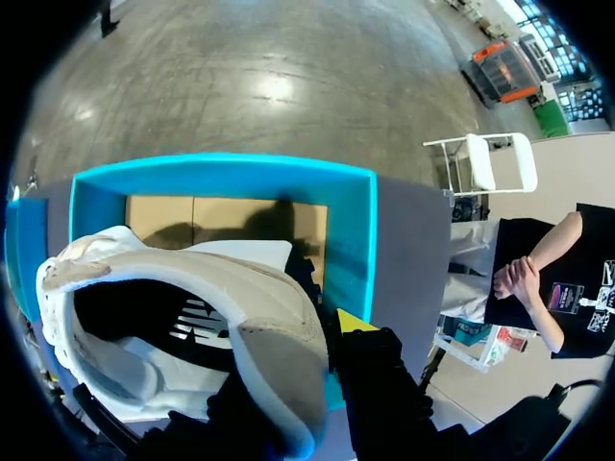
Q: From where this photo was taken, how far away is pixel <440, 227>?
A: 412 millimetres
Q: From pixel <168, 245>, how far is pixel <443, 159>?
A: 1876 millimetres
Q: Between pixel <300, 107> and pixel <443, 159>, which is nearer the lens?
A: pixel <300, 107>
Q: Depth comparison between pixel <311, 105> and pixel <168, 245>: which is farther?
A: pixel <311, 105>
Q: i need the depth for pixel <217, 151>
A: 954 millimetres
